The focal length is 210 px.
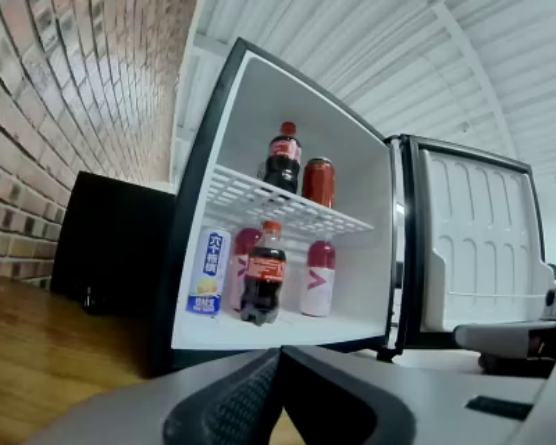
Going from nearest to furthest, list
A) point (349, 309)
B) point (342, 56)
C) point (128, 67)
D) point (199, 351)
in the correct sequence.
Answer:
point (199, 351), point (349, 309), point (128, 67), point (342, 56)

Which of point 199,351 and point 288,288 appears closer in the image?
point 199,351

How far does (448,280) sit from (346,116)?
0.38m

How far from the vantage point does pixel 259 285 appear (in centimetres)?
29.7

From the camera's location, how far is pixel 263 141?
487 mm

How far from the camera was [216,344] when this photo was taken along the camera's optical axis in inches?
7.71

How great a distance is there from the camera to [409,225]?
14.93 inches

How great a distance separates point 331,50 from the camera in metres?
1.57

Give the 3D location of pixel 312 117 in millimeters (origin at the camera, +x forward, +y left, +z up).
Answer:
(403, -69, 213)

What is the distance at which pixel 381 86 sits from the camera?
184.6cm

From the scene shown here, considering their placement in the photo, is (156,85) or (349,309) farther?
(156,85)

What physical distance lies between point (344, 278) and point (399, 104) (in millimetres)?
2420

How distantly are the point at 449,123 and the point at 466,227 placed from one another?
264.8 cm

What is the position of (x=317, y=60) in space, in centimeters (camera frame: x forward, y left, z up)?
(169.3, -36.8, 151.0)

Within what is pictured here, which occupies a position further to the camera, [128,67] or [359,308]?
[128,67]

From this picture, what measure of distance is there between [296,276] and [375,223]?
0.22 m

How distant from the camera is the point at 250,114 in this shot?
40.8cm

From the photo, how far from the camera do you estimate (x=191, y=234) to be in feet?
0.67

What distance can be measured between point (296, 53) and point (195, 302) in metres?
2.19

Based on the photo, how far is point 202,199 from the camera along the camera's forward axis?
216 mm

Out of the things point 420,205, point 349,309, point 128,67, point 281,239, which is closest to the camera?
point 420,205

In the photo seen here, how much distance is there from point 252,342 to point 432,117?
294.3 centimetres

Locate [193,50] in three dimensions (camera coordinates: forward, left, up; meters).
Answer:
(1.613, 0.774, 1.635)
